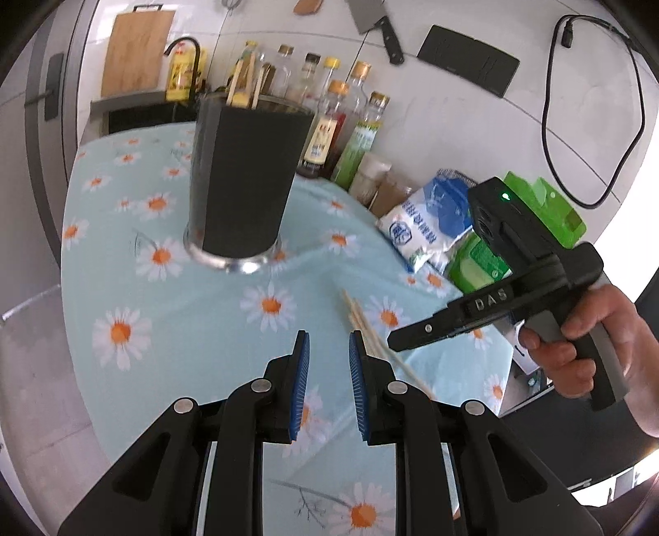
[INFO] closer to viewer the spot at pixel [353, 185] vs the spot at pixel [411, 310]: the spot at pixel [411, 310]
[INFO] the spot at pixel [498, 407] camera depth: 239 mm
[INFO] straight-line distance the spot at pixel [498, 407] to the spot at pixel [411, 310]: 179 mm
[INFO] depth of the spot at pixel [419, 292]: 340 mm
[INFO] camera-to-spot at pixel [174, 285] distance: 213 mm
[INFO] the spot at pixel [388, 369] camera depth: 90 mm
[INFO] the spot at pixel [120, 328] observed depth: 160 mm
